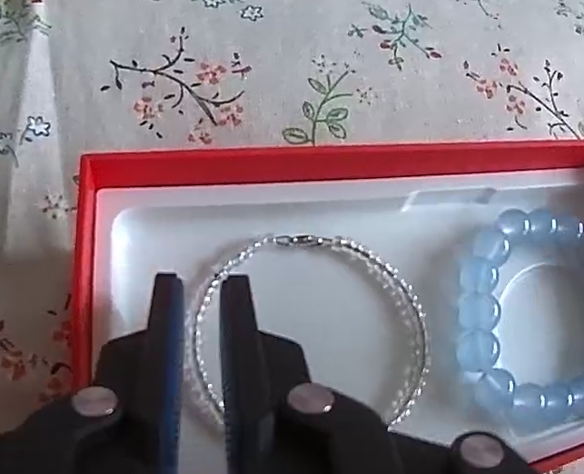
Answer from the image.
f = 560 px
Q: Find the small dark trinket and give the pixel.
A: There isn't a small dark trinket in this view.
Q: Find a red box. Give the pixel, then the depth in inches.
A: (313, 160), 5.8 inches
